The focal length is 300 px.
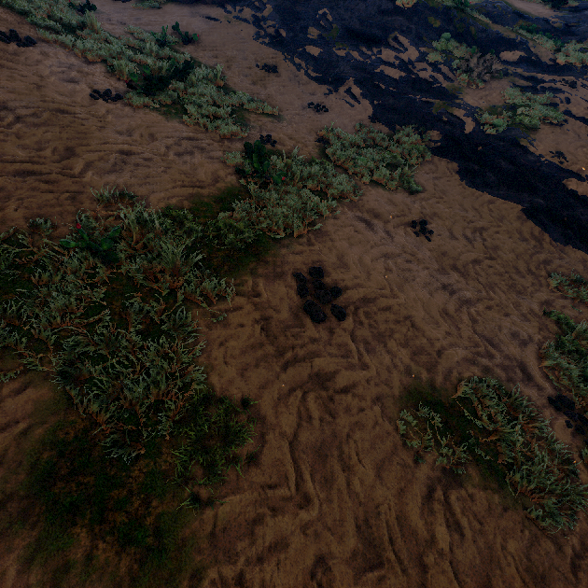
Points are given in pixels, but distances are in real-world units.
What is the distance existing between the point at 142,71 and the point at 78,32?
2.17 meters

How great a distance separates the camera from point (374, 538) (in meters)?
2.13

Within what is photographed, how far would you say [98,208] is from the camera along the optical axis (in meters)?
3.47

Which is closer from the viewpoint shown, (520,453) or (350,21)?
(520,453)

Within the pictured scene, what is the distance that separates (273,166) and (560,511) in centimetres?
604

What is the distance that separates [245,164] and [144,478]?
4.89 m

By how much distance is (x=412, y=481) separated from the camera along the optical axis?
2.48 metres

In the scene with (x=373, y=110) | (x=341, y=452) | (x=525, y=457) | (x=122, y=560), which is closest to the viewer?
(x=122, y=560)

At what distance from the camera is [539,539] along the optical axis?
2470 mm

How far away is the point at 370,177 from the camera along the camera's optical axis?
6633 mm

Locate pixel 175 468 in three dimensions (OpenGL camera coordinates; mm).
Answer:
(-774, -1141, -1951)

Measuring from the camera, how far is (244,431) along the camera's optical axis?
7.49 ft

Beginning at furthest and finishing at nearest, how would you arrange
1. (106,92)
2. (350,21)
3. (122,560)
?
(350,21)
(106,92)
(122,560)

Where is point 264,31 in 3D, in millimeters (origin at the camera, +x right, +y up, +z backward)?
(-1124, 9996, -11363)

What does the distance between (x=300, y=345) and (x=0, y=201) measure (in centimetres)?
355

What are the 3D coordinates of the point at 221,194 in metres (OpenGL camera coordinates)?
(-1.10, 1.51, -4.53)

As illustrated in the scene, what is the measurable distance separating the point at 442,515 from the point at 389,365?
1.32 meters

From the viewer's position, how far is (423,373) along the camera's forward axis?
3300 mm

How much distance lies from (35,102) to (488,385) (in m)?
7.63

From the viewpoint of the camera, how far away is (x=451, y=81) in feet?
32.1

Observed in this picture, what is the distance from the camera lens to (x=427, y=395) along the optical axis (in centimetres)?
312

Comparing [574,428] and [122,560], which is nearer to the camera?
[122,560]

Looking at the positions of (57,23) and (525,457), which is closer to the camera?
(525,457)
